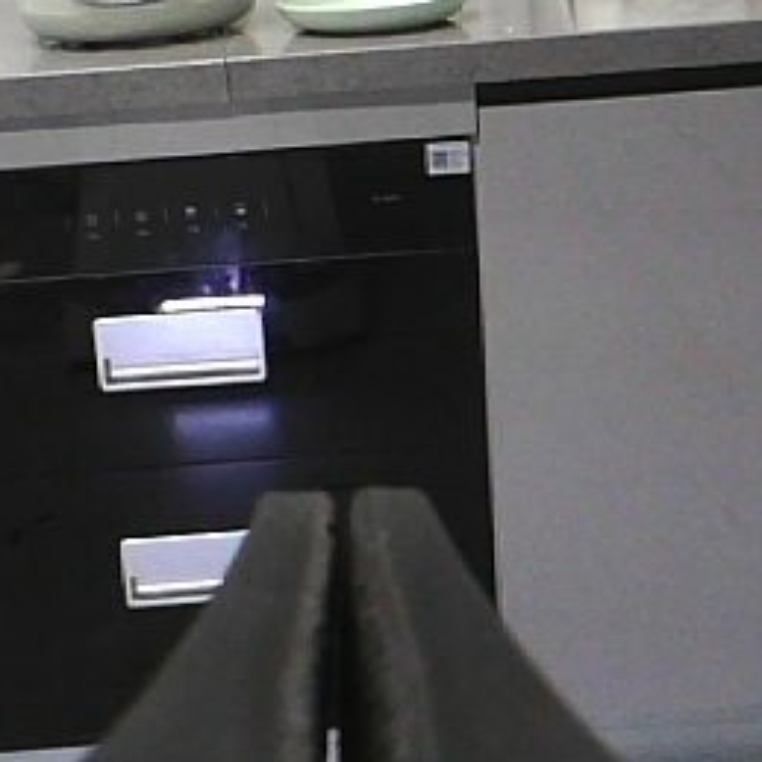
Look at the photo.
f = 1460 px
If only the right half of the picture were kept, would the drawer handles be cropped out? yes
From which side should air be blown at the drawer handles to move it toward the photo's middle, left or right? left
